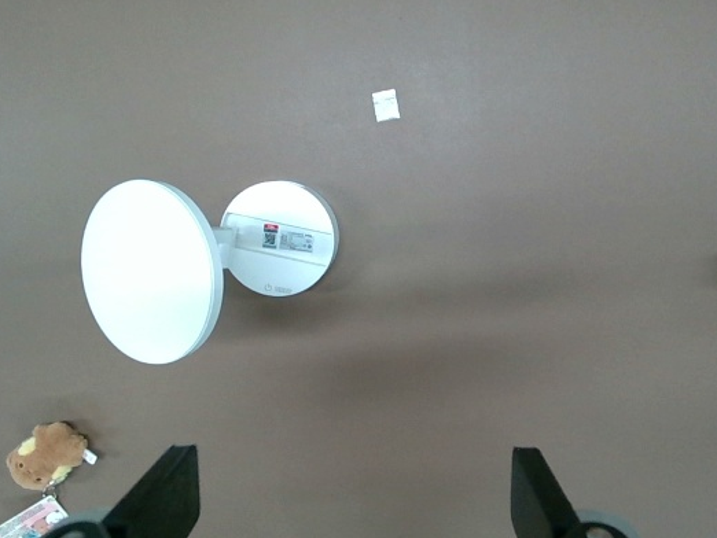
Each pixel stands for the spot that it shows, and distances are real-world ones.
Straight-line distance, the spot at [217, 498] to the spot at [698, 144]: 67.1 cm.
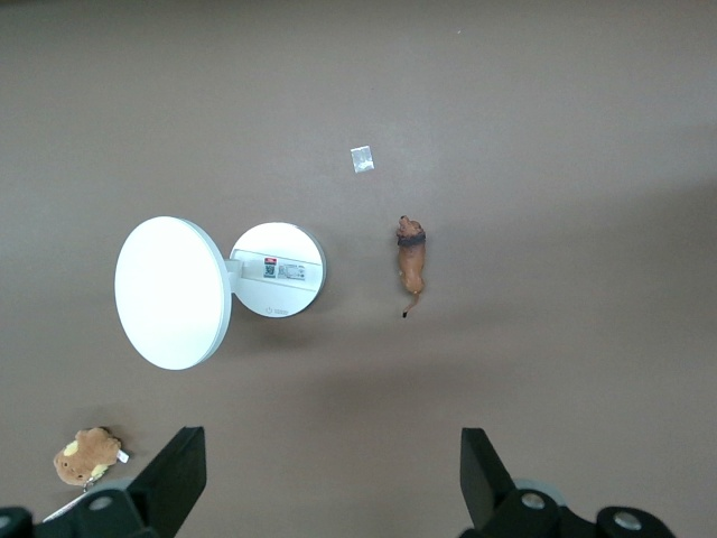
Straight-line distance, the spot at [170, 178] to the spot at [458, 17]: 41.9 cm.
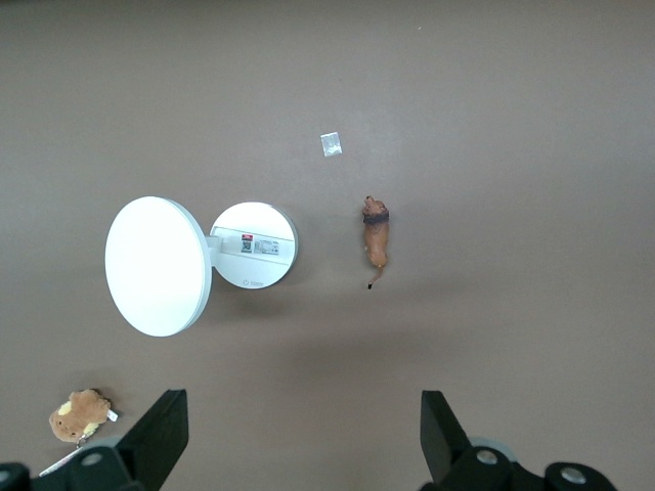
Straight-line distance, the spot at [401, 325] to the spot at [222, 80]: 43.2 cm.
